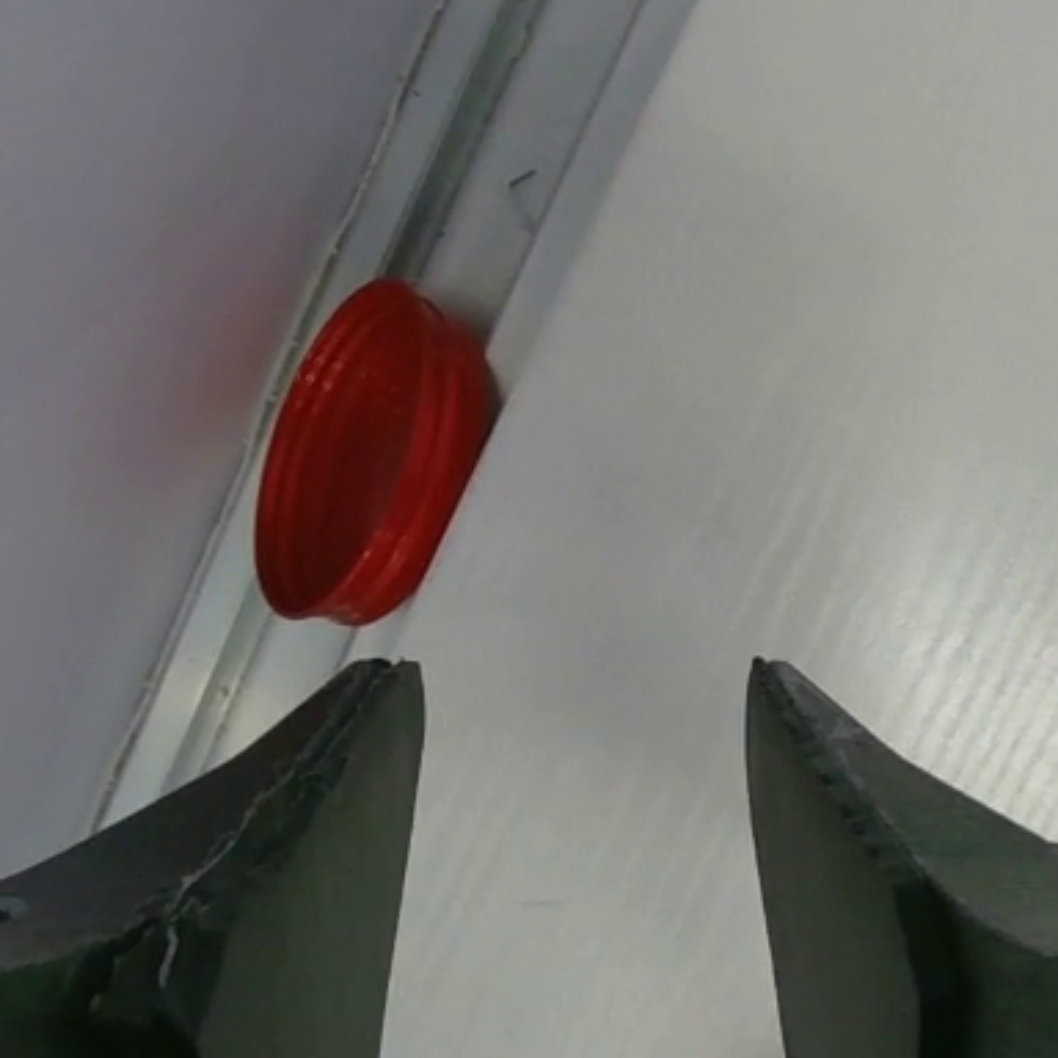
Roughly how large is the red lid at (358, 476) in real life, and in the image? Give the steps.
Physical span ≈ 6.1 cm
Opposite edges: (296, 615), (435, 309)
Span in pixels = sqrt((435 - 296)^2 + (615 - 309)^2) = 336 px
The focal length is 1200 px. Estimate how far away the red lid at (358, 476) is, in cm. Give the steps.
Depth = focal length * physical span / span in pixels = 1200 * 6.1 / 336 = 21.8 cm
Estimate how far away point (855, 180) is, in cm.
18.6
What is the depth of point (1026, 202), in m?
0.18
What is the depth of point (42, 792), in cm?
24.9
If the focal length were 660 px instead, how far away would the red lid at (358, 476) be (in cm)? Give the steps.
Depth = focal length * physical span / span in pixels = 660 * 6.1 / 336 = 12.0 cm
